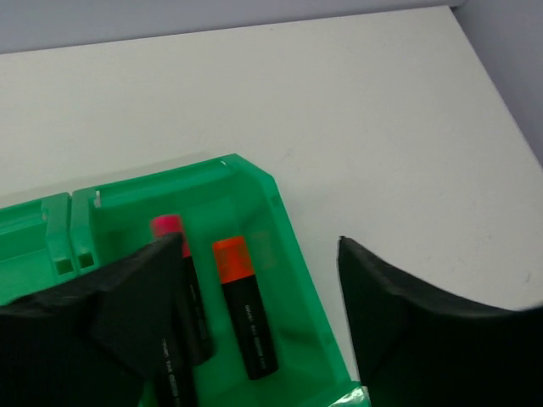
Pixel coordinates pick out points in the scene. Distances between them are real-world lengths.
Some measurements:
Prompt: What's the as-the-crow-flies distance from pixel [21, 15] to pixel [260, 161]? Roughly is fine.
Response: About 20 centimeters apart.

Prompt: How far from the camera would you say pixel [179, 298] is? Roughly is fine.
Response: Close to 23 centimeters.

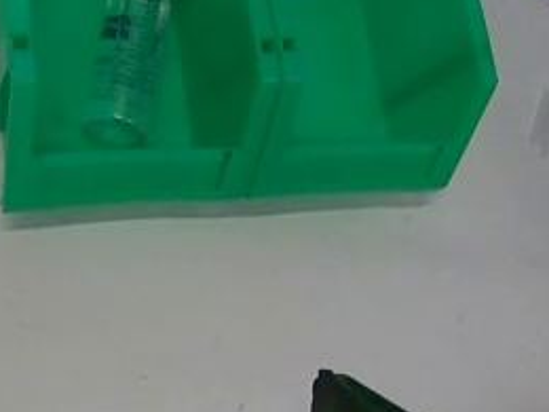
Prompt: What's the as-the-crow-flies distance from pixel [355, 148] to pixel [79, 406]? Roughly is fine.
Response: About 18 centimeters apart.

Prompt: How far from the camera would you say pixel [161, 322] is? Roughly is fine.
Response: Close to 40 centimeters.

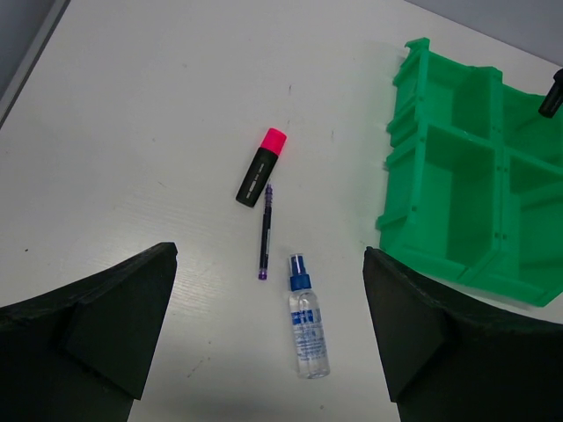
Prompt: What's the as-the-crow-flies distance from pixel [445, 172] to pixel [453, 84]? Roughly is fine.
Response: About 16 centimeters apart.

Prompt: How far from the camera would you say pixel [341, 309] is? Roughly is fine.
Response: Close to 41 centimeters.

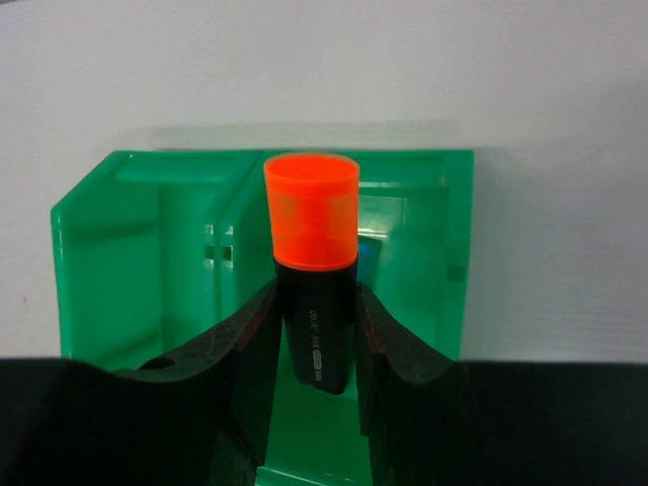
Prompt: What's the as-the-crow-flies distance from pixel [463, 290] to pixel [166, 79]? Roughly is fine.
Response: About 26 centimeters apart.

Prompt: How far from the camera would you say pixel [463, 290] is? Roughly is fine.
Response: Close to 17 centimeters.

